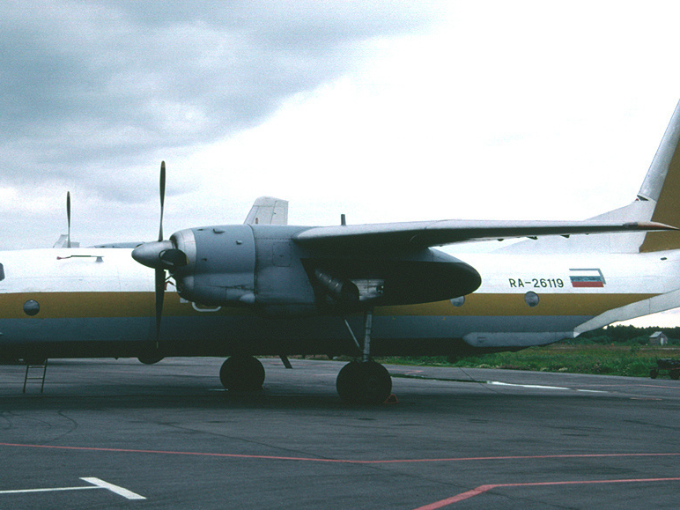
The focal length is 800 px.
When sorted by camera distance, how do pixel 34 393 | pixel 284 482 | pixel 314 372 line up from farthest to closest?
pixel 314 372 → pixel 34 393 → pixel 284 482

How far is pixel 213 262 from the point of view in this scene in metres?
17.5

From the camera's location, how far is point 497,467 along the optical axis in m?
9.95

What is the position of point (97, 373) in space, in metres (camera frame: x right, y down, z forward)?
(-10.07, 4.91, 33.12)

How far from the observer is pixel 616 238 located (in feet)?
77.1

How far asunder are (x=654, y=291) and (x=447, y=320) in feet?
20.6

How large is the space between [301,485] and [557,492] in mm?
2729

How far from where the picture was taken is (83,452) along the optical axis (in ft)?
35.0

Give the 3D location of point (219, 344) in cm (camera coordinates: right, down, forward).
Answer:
(-298, 224, 1975)

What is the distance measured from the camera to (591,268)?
22483 mm

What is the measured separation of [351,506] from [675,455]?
19.7ft

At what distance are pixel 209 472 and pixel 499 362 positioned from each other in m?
40.7

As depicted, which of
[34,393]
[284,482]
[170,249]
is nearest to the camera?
[284,482]

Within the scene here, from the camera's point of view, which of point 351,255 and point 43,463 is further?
point 351,255

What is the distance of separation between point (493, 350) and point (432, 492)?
44.9 ft

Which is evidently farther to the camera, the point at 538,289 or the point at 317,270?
the point at 538,289

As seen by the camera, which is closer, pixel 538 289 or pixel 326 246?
pixel 326 246

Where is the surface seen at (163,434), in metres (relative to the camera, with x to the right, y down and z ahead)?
(-2.83, 2.89, 12.73)

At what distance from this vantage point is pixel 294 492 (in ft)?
26.8

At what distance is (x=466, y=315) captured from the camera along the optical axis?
21.3m

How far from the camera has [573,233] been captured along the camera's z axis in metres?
17.0

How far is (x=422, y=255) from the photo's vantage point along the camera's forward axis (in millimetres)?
18991

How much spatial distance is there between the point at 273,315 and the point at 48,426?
5.97 meters
